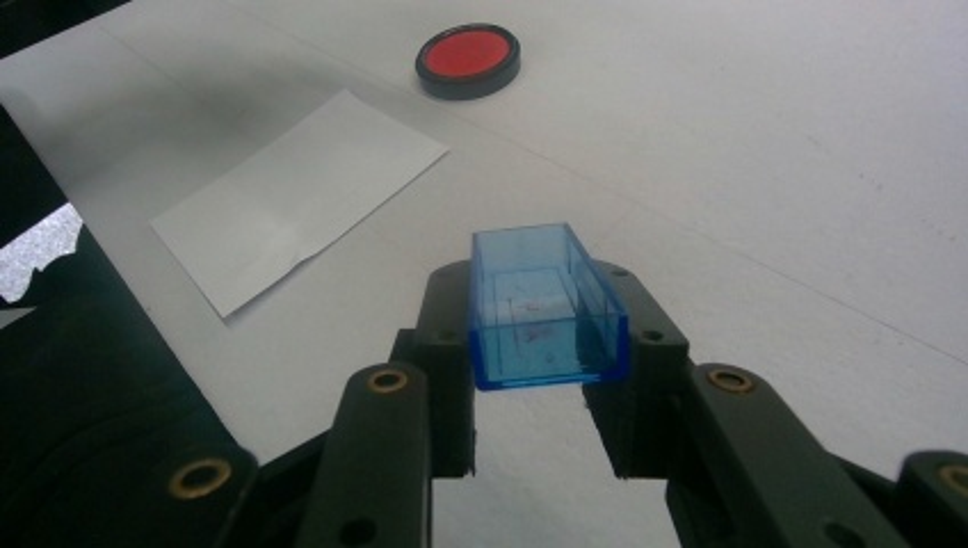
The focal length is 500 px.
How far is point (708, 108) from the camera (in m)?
0.274
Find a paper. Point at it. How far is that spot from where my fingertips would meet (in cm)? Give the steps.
Where the fingertips would meet: at (522, 302), depth ~ 11.2 cm
Paper: at (297, 195), depth ~ 28.2 cm
Ahead = object depth - fingertip depth = 28.2 - 11.2 = 17.0 cm
Right of the fingertips ~ -11.4 cm
Down from the fingertips ~ -5.1 cm
Total distance = sqrt(ahead**2 + right**2 + down**2) = sqrt(17.0**2 + (-11.4)**2 + (-5.1)**2) = 21.1 cm
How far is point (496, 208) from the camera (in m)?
0.253
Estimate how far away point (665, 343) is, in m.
0.073
